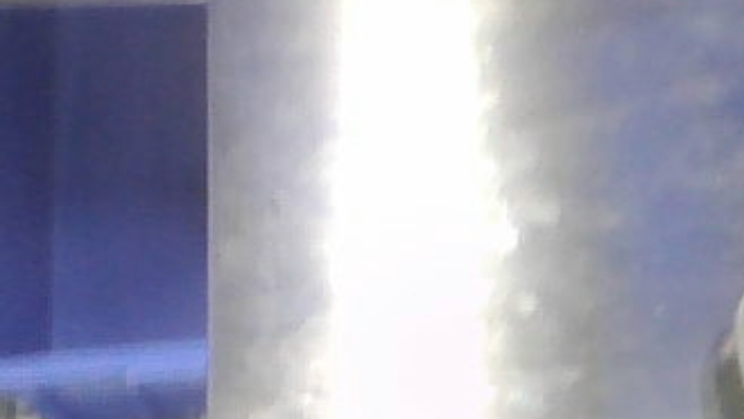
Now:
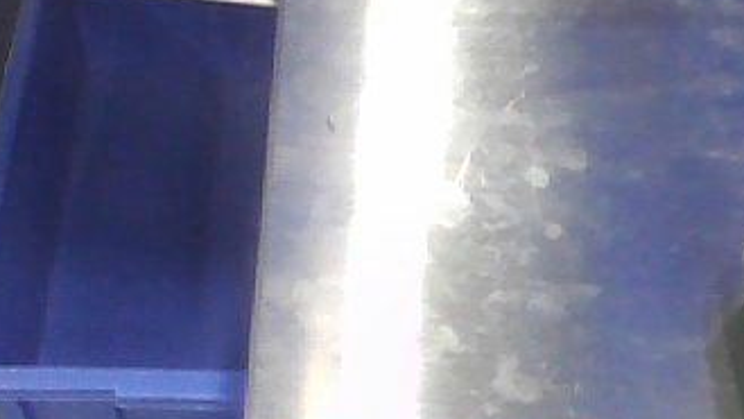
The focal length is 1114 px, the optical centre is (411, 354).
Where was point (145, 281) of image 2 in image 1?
[147, 234]
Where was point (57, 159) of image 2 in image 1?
[39, 115]
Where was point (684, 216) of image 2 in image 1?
[669, 266]
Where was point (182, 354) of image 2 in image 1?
[193, 308]
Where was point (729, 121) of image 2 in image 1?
[714, 135]
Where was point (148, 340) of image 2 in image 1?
[157, 297]
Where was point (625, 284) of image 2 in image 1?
[609, 360]
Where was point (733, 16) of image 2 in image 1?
out of view
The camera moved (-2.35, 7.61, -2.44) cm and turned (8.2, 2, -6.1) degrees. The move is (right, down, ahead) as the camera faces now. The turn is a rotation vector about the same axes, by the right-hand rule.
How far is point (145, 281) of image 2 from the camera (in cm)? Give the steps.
Match in image 1: (147, 234)
Lens distortion: small
Without the rotation = (147, 234) rotated by (-8.2, -2, 6.1) degrees = (113, 364)
Parallax in y = 364 - 281 = 83 px
Pixels from centre = 364 - 354 = 10 px
Depth = (focal length × move down - pixels from centre × move ahead) / parallax = (1114 × 7.61 - 10 × (-2.44)) / 83 = (8477.54 - (-24.4)) / 83 = 8501.94 / 83 = 102.4 cm
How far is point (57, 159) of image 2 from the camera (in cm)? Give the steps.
Match in image 1: (39, 115)
Lens distortion: small
Without the rotation = (39, 115) rotated by (-8.2, -2, 6.1) degrees = (23, 236)
Parallax in y = 236 - 159 = 77 px
Pixels from centre = 236 - 354 = -118 px
Depth = (focal length × move down - pixels from centre × move ahead) / parallax = (1114 × 7.61 - (-118) × (-2.44)) / 77 = (8477.54 - 287.92) / 77 = 8189.62 / 77 = 106.4 cm
